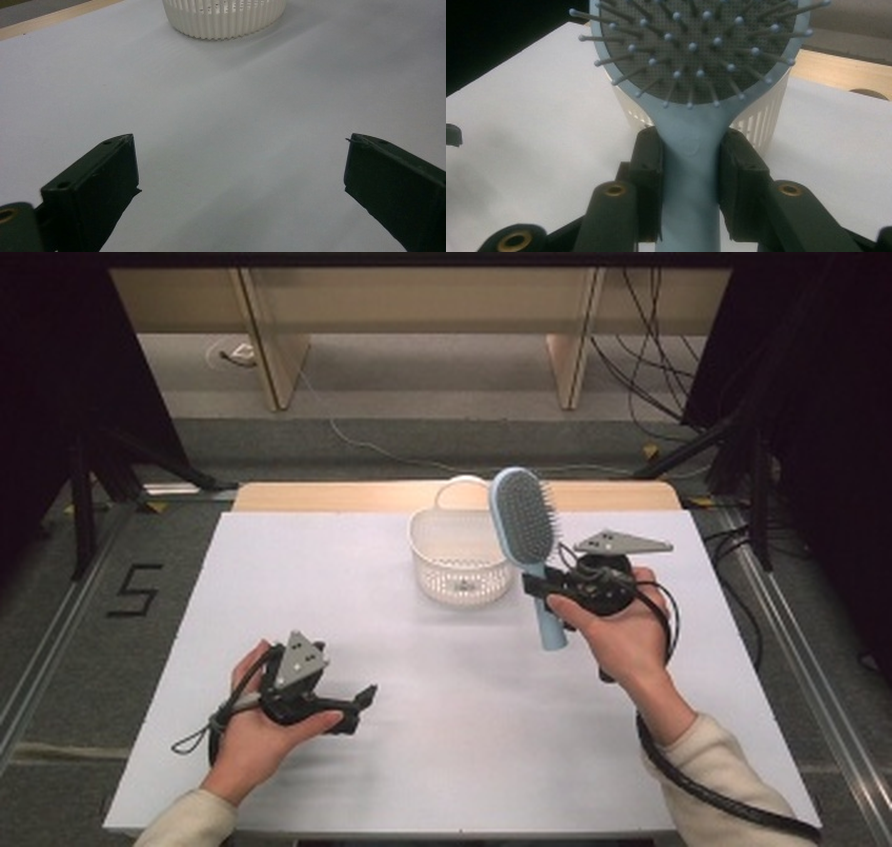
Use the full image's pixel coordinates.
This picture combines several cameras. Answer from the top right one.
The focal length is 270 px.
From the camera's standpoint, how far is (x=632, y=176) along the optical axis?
0.244 ft

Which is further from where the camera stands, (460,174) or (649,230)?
(460,174)

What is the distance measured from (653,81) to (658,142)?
0.02m

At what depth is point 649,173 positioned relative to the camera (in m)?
0.07

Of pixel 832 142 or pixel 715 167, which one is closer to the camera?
pixel 715 167

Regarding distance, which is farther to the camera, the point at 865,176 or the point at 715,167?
the point at 865,176

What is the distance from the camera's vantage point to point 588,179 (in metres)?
0.28

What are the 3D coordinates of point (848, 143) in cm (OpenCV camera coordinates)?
(17.8, 1.8, 26.5)

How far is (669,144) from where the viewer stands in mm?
90

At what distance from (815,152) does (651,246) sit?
0.18m

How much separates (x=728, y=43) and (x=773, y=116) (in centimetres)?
16.5

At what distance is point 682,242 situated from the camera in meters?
0.09

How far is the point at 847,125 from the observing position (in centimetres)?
28.0

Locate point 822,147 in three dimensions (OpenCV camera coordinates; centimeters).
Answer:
(15.3, 2.1, 26.6)

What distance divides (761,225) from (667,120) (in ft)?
0.14

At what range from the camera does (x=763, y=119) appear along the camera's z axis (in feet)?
0.69

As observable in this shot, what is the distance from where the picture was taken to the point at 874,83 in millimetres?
343

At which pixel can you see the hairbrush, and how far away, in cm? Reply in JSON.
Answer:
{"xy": [693, 167], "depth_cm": 8.9}
